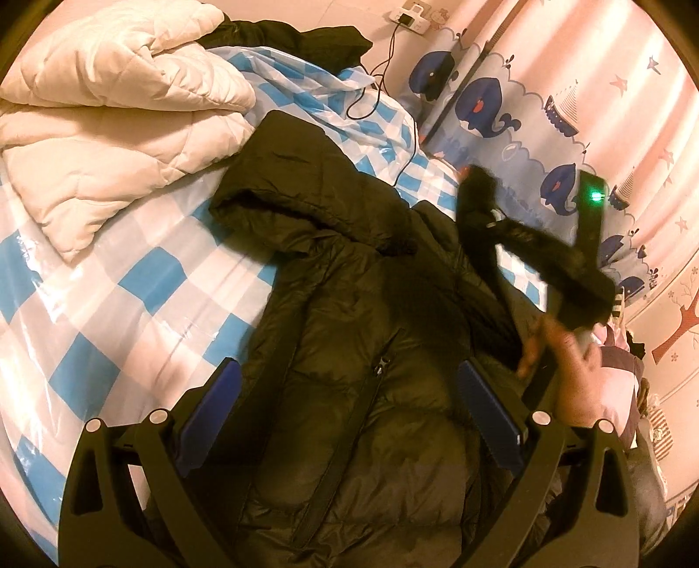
Question: How far would I have to move to get from the spot at pixel <206, 167> to the spot at pixel <344, 64> in a straight line?
A: 99.7 centimeters B: 61.8 centimeters C: 38.3 centimeters D: 23.7 centimeters
Answer: C: 38.3 centimeters

Question: How far would I have to move to get from the spot at pixel <207, 103> to the spot at pixel <434, 136> in a straight line?
A: 82.0 centimeters B: 141.1 centimeters
Answer: A: 82.0 centimeters

Question: How far would I have to move to get from the spot at pixel <209, 187> to the spot at pixel <328, 483> in a straight line?
A: 21.1 centimeters B: 32.3 centimeters C: 49.5 centimeters
Answer: B: 32.3 centimeters

Question: The spot at pixel <206, 167> is less than 10 centimeters from camera, true?
A: No B: Yes
Answer: A: No

Question: Compute the depth of the spot at pixel <295, 84> in camera coordinates.
A: 61.8 centimeters B: 21.5 centimeters C: 104.5 centimeters D: 36.5 centimeters
Answer: D: 36.5 centimeters

